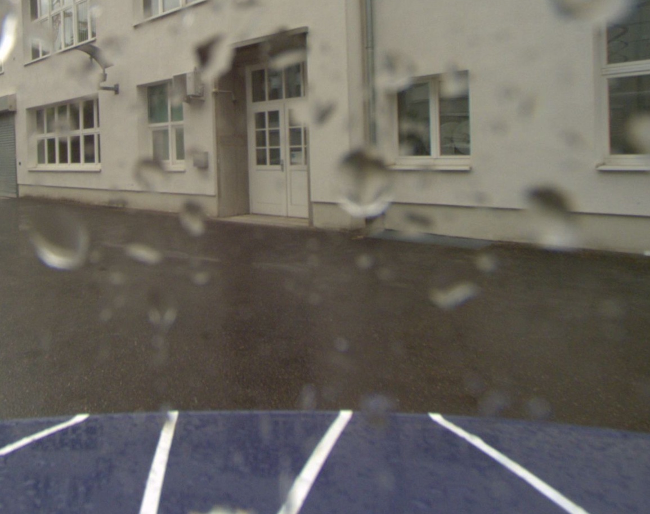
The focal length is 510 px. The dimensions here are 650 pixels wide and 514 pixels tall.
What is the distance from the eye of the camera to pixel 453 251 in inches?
337

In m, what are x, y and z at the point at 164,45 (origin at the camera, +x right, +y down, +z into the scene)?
(-3.54, -4.72, 10.64)

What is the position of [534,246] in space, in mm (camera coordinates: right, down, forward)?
(2666, -224, 8143)

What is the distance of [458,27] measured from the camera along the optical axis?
7932 millimetres

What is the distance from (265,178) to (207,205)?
1351 millimetres

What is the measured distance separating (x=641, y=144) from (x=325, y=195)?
15.9ft

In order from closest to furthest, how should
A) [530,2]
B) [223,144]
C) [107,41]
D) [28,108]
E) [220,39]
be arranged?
[530,2], [220,39], [223,144], [107,41], [28,108]

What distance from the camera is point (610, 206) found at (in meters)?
7.57

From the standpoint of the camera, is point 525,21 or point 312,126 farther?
point 312,126

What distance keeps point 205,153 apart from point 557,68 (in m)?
6.18

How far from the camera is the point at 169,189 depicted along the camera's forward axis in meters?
11.4

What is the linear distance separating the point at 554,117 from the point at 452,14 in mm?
2020

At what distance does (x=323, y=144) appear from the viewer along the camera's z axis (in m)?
8.91

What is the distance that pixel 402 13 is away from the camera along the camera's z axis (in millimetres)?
8325

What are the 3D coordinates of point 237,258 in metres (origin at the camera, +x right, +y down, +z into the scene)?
(-1.33, 0.05, 7.78)

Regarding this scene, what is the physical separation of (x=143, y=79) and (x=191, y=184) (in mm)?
3021

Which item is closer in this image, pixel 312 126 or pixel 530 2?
pixel 530 2

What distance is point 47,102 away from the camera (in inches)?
557

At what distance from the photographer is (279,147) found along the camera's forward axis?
1035cm

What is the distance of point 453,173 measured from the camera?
8.82 metres

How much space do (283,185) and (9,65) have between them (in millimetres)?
12452

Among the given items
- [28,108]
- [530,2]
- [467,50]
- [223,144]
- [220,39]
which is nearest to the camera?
[530,2]

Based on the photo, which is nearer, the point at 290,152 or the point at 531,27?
the point at 531,27
